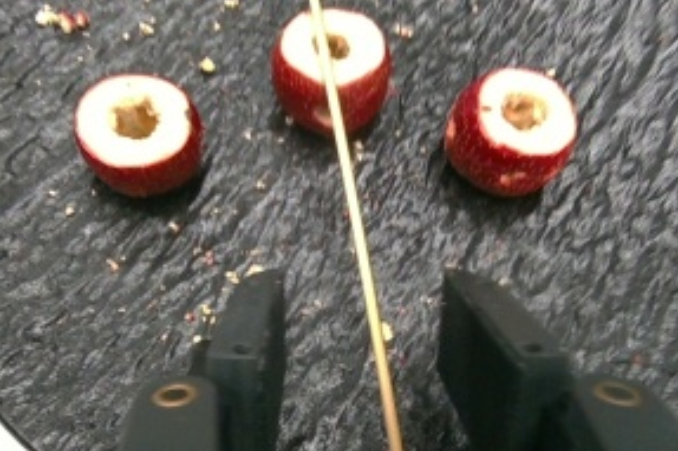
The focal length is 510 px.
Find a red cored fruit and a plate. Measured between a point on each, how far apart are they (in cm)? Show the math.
Red cored fruit: at (513, 116), depth ≈ 12.8 cm
Plate: at (79, 275), depth ≈ 12.0 cm
Gap in the image plane ≈ 11.2 cm
Depth gap = 12.8 - 12.0 = 0.8 cm
Total distance = √(gap in the image plane² + depth gap²) = √(11.2² + 0.8²) = 11.2 cm
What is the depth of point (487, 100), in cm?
12.4
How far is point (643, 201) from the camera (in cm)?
13.1
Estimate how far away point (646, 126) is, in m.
0.14
